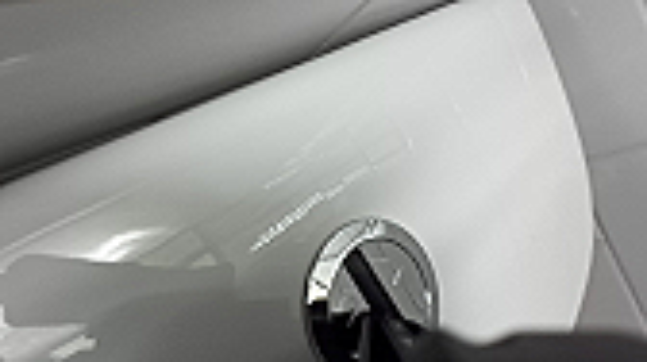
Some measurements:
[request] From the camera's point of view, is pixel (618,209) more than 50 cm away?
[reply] No
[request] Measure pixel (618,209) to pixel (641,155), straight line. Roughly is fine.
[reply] The distance is about 5 cm.
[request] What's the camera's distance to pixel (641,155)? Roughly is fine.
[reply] Somewhere near 26 cm.
